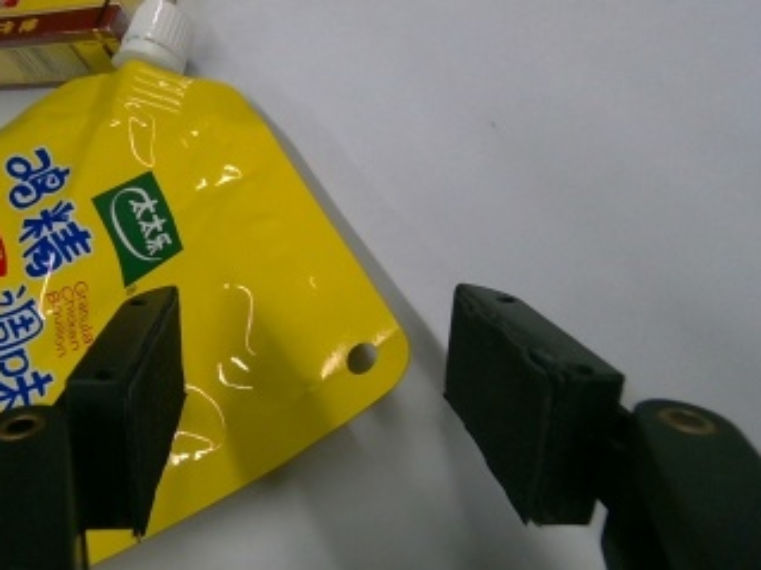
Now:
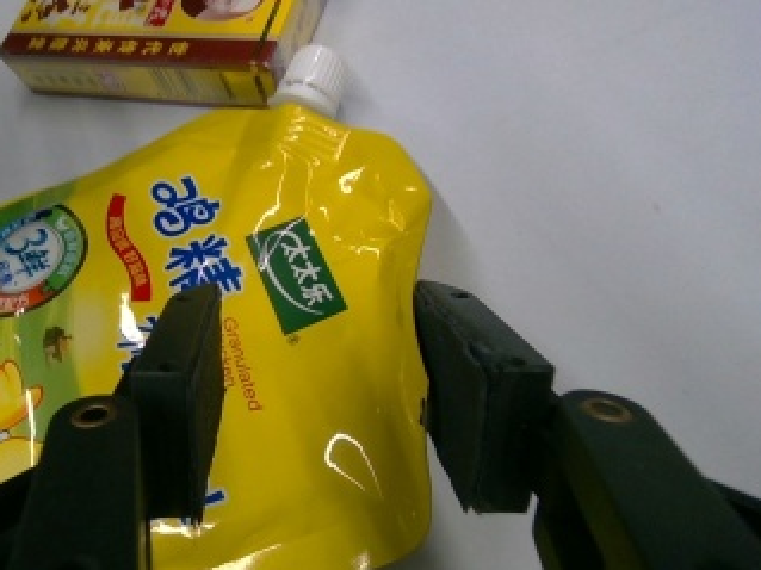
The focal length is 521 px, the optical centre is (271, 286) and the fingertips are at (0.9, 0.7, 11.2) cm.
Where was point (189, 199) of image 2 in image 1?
[43, 169]
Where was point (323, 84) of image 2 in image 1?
[161, 37]
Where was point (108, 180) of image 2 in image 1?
out of view
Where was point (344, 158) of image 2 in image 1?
[187, 109]
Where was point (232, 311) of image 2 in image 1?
[84, 274]
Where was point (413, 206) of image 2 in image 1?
[259, 149]
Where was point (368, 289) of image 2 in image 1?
[208, 230]
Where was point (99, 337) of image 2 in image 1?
out of view
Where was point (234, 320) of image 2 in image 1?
[85, 283]
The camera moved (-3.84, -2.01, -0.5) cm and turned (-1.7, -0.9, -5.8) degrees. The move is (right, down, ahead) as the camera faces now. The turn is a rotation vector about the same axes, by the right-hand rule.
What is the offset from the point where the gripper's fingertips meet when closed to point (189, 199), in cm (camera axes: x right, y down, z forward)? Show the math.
In image 1: (43, 169)
Lens distortion: small
Corrected for the turn = (43, 169) rotated by (1.7, 0.9, 5.8) degrees = (65, 131)
Disparity in x = 65 - 189 = -124 px
Pixels from centre = 65 - 271 = -206 px
Depth = (focal length * move right - pixels from centre * move ahead) / disparity = (521 * (-3.84) - (-206) * (-0.5)) / (-124) = (-2000.64 - 103) / (-124) = -2103.64 / (-124) = 17.0 cm
Right of the camera = (x - centre x) * depth / focal length = (189 - 271) * 17.0 / 521 = -2.7 cm
Down from the camera = (y - centre y) * depth / focal length = (199 - 286) * 17.0 / 521 = -2.8 cm
Offset = (right, down, depth) - fingertips = (-2.7, -2.8, 17.0) - (0.9, 0.7, 11.2) = (-3.6, -3.5, 5.8) cm
Would closing now pinch that exact spot? no
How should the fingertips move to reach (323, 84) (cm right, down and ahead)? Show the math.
In image 1: (161, 37)
Lens distortion: small
Corrected for the turn = (161, 37) rotated by (1.7, 0.9, 5.8) degrees = (195, 9)
Disparity in x = 195 - 323 = -128 px
Pixels from centre = 195 - 271 = -76 px
Depth = (focal length * move right - pixels from centre * move ahead) / disparity = (521 * (-3.84) - (-76) * (-0.5)) / (-128) = (-2000.64 - 38) / (-128) = -2038.64 / (-128) = 15.9 cm
Right of the camera = (x - centre x) * depth / focal length = (323 - 271) * 15.9 / 521 = 1.6 cm
Down from the camera = (y - centre y) * depth / focal length = (84 - 286) * 15.9 / 521 = -6.2 cm
Offset = (right, down, depth) - fingertips = (1.6, -6.2, 15.9) - (0.9, 0.7, 11.2) = (0.7, -6.9, 4.7) cm
Would closing now pinch that exact spot? no
